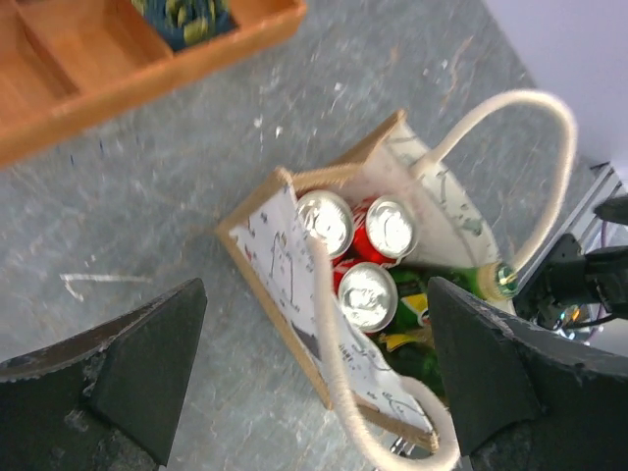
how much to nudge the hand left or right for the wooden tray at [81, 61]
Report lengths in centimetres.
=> left: 21.9
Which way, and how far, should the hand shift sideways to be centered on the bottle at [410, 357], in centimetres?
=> right: 7.1
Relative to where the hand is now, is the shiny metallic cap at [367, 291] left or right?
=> right
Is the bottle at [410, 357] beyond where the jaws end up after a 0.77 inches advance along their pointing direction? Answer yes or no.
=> yes
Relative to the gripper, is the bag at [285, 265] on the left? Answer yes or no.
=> yes
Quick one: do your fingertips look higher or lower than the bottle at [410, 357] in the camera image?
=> higher
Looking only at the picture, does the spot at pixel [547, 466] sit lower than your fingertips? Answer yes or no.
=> yes
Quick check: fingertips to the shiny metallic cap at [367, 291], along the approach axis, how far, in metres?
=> 0.077
